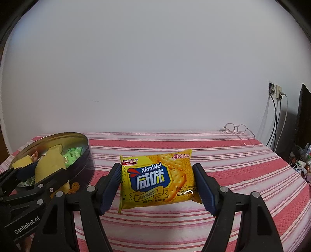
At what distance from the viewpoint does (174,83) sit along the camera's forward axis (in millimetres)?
436

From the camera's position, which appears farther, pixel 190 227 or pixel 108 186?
pixel 190 227

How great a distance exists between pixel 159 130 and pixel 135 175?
406 mm

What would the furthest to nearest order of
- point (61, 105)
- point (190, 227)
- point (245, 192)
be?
point (61, 105) → point (245, 192) → point (190, 227)

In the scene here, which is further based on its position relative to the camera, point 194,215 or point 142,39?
point 142,39

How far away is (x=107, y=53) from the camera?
37.6cm

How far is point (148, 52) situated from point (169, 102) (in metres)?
0.223

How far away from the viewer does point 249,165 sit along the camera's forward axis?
252 millimetres

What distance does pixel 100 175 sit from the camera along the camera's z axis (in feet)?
0.795

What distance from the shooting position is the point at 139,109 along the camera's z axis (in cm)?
47.6

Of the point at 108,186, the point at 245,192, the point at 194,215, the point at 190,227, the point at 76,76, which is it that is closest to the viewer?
the point at 108,186

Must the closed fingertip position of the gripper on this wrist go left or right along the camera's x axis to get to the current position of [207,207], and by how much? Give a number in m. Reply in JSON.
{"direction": "right", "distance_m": 0.037}

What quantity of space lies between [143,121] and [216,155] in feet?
1.025

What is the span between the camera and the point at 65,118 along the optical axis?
481 mm

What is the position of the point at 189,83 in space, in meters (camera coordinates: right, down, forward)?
(0.137, -0.199, 0.436)

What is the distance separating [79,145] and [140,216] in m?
0.272

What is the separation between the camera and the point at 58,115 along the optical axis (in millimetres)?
472

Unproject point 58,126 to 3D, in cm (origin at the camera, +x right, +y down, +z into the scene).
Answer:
(-53.3, -3.8, 49.4)

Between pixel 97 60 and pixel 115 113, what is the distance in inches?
9.81

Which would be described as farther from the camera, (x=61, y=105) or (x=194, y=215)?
(x=61, y=105)

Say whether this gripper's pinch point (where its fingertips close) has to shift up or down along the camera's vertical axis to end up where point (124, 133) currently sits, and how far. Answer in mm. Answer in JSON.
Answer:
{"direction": "up", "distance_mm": 36}

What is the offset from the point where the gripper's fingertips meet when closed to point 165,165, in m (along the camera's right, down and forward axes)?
(0.009, -0.006, -0.018)

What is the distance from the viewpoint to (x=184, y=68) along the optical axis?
0.412m

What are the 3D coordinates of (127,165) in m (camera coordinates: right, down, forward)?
(-0.027, 0.032, 0.112)

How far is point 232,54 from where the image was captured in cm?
37.6

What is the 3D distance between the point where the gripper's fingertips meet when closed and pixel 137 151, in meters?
0.227

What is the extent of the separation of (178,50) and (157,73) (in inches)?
5.35
